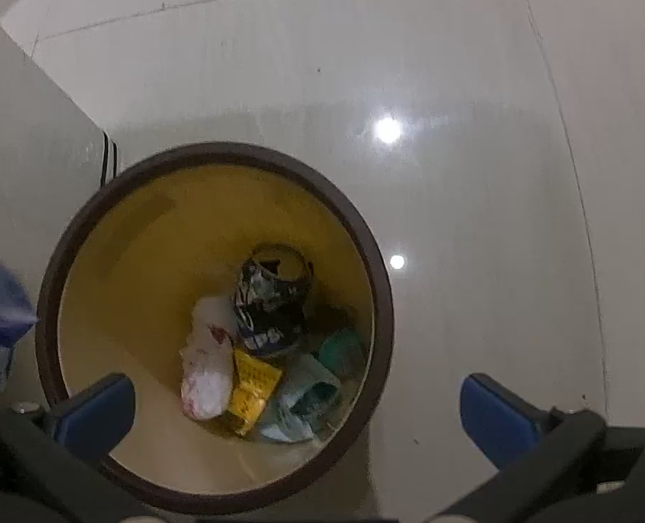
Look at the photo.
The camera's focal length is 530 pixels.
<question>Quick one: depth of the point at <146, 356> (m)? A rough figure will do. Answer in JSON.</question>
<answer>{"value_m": 0.48}</answer>
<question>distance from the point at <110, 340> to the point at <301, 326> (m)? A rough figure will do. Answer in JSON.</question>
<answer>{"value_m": 0.18}</answer>
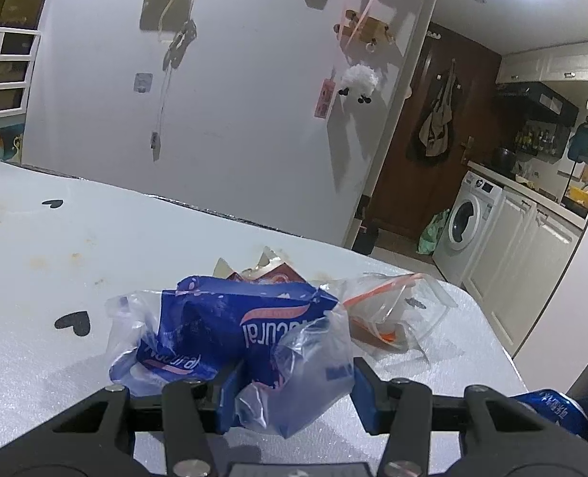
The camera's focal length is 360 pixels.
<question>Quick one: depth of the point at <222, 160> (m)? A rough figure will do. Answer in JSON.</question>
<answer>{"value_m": 0.95}</answer>
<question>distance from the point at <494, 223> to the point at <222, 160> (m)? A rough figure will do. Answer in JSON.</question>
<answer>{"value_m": 1.91}</answer>
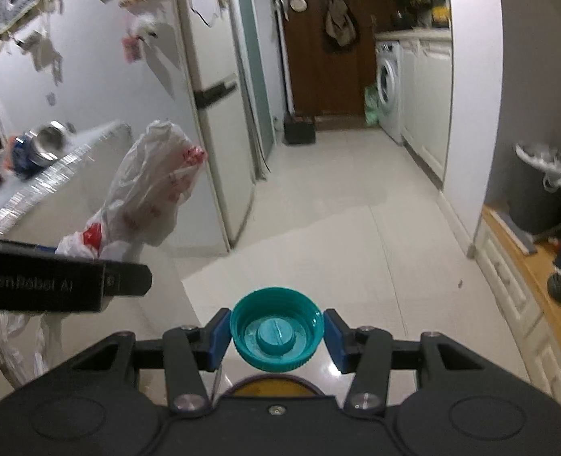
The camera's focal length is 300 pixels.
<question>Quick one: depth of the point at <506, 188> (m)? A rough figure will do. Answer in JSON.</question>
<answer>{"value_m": 0.91}</answer>
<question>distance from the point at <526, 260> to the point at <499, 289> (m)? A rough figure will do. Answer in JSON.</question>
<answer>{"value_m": 0.21}</answer>
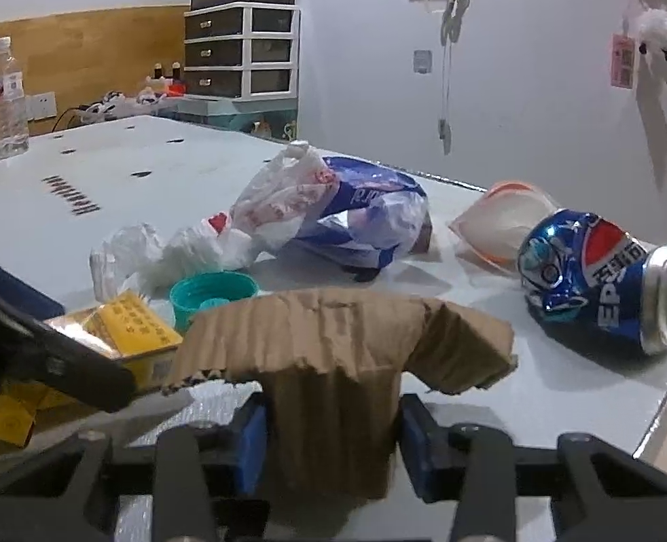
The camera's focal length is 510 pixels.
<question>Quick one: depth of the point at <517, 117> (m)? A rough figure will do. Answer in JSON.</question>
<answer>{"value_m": 1.01}</answer>
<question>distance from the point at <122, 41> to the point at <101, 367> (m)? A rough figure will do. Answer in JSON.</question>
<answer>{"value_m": 1.79}</answer>
